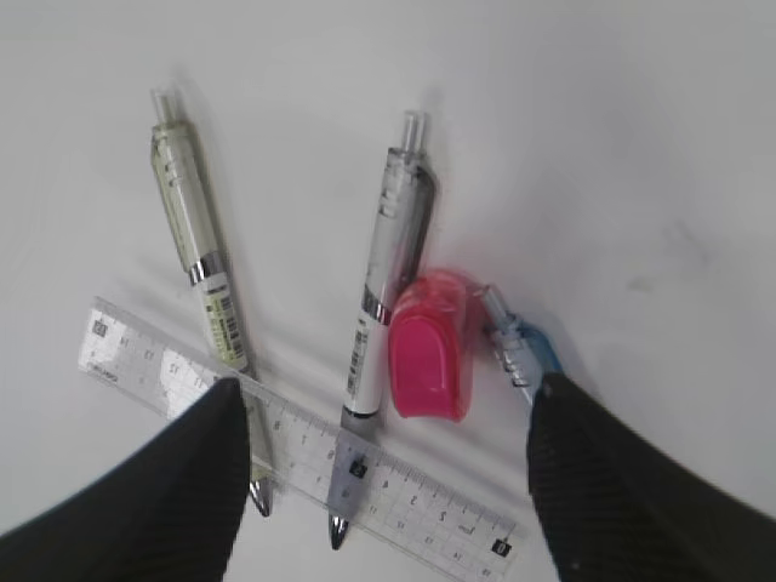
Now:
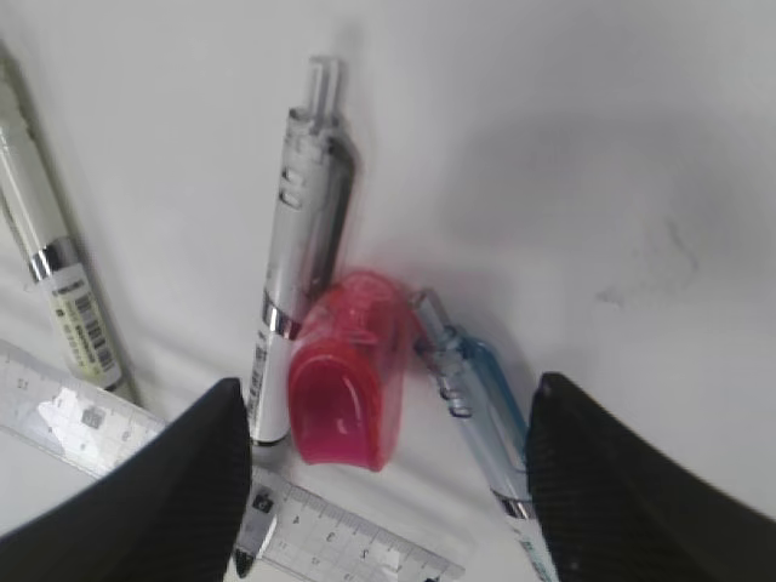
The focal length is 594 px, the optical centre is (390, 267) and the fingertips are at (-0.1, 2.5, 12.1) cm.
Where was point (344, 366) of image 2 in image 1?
[433, 325]
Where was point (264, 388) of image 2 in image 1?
[364, 366]
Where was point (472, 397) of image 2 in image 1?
[529, 370]
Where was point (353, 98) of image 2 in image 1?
[434, 140]
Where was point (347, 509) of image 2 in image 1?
[428, 474]
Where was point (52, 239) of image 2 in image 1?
[207, 252]
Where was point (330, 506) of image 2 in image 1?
[414, 470]
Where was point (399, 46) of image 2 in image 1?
[469, 100]
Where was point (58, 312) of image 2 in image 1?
[208, 308]
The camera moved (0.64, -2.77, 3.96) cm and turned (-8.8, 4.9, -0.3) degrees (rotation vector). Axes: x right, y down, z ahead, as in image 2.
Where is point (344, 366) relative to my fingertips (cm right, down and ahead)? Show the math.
Match in image 1: (433, 325)
Lens distortion: small
Without the rotation = (433, 325) rotated by (8.8, -4.9, 0.3) degrees = (382, 234)
Shift in y = 234 - 366 = -132 px
Pixels from centre = 234 - 267 = -33 px
Depth = (focal length · move down - pixels from centre · move ahead) / shift = (594 · (-2.77) - (-33) · 3.96) / (-132) = (-1645.38 - (-130.68)) / (-132) = -1514.7 / (-132) = 11.5 cm
Right of the camera = (x - centre x) · depth / focal length = (344 - 390) · 11.5 / 594 = -0.9 cm
Down from the camera = (y - centre y) · depth / focal length = (366 - 267) · 11.5 / 594 = 1.9 cm
From the fingertips = (right, down, depth) - fingertips = (-0.9, 1.9, 11.5) - (-0.1, 2.5, 12.1) = (-0.8, -0.6, -0.6) cm
Would closing now pinch that exact spot? yes
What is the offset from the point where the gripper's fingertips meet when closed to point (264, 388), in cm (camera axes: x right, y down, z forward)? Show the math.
Match in image 1: (364, 366)
Lens distortion: small
Without the rotation = (364, 366) rotated by (8.8, -4.9, 0.3) degrees = (313, 274)
Shift in y = 274 - 388 = -114 px
Pixels from centre = 274 - 267 = 7 px
Depth = (focal length · move down - pixels from centre · move ahead) / shift = (594 · (-2.77) - 7 · 3.96) / (-114) = (-1645.38 - 27.72) / (-114) = -1673.1 / (-114) = 14.7 cm
Right of the camera = (x - centre x) · depth / focal length = (264 - 390) · 14.7 / 594 = -3.1 cm
Down from the camera = (y - centre y) · depth / focal length = (388 - 267) · 14.7 / 594 = 3.0 cm
From the fingertips = (right, down, depth) - fingertips = (-3.1, 3.0, 14.7) - (-0.1, 2.5, 12.1) = (-3.0, 0.5, 2.6) cm
Would closing now pinch that exact spot? no
